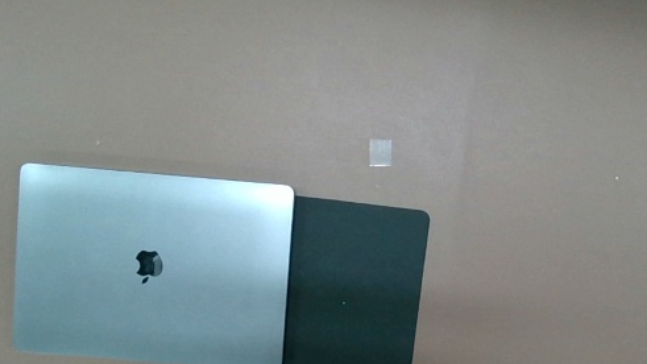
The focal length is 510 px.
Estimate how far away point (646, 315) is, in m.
0.58
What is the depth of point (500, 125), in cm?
56.2
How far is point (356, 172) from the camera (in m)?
0.57
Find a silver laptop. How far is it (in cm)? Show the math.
Location: (142, 265)
Endpoints: (16, 255), (286, 280)
Span in pixels = √((286 − 16)² + (280 − 255)²) = 271 px
Real span ≈ 29.9 cm
Depth = focal length × real span / span in pixels = 510 × 29.9 / 271 = 56.3 cm
